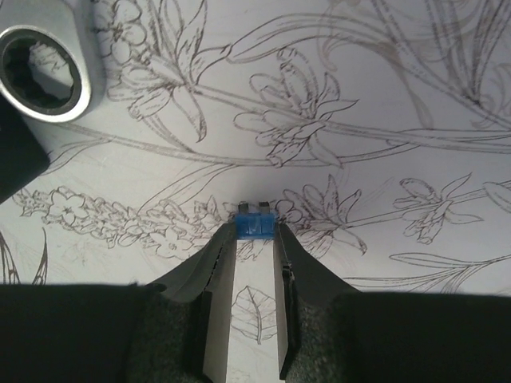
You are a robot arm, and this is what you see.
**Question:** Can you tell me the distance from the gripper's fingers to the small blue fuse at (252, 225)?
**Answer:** Roughly 6 millimetres

